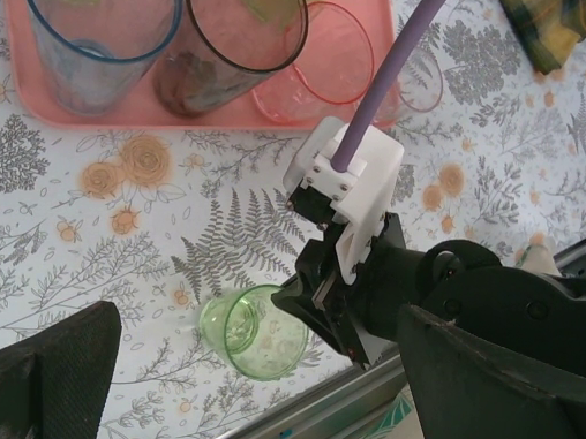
**am i left of the white bracket at <355, 178>
Reply YES or NO.**
YES

**How far is the white bracket at <355, 178> in front of your fingers, counting only the direction they point? Report lengths in m. Round it. Tell me briefly.**
0.08 m more.

